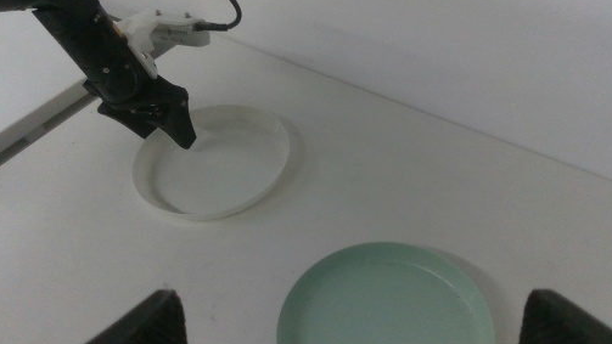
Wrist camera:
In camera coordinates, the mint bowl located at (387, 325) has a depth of 49.1 centimetres.
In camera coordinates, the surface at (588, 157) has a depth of 57.9 centimetres.
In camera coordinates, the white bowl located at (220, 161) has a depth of 66.2 centimetres.
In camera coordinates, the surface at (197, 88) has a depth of 77.0 centimetres.
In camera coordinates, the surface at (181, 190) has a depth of 63.7 centimetres.
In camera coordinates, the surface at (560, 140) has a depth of 58.8 centimetres.
